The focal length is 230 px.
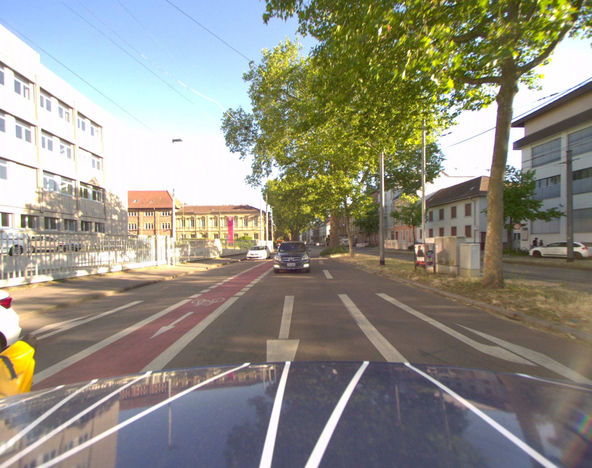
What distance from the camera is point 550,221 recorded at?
2255 centimetres

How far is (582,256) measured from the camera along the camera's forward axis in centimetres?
1839

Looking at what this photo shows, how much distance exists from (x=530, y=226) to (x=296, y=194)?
2821 cm

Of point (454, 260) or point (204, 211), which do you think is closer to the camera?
point (454, 260)

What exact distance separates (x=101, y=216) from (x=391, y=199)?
59.5m

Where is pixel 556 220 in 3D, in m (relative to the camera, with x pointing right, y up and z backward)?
(24.24, 1.22, -22.53)

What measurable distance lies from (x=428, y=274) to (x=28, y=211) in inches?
1451

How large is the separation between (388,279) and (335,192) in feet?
25.6

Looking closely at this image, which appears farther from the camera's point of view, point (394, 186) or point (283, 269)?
point (394, 186)

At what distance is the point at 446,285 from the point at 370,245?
56401 millimetres

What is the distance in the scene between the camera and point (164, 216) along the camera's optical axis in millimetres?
62474

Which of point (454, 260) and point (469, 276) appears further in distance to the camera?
point (454, 260)

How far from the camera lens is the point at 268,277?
10.8 m

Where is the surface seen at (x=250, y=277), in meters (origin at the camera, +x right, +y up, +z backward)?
(-2.24, -2.15, -11.14)

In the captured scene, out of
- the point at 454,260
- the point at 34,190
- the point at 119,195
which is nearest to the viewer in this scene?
the point at 454,260

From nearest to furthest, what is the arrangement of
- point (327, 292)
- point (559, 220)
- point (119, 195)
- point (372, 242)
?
point (327, 292), point (559, 220), point (119, 195), point (372, 242)

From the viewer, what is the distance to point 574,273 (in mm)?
11884

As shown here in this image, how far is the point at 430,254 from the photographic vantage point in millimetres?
8646

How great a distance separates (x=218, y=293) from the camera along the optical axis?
767cm

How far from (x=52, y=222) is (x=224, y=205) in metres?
40.8

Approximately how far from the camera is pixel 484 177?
39.7 metres

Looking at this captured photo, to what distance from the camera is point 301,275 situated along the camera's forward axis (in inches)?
458

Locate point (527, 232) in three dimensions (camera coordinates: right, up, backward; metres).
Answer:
(26.33, 0.03, -27.40)
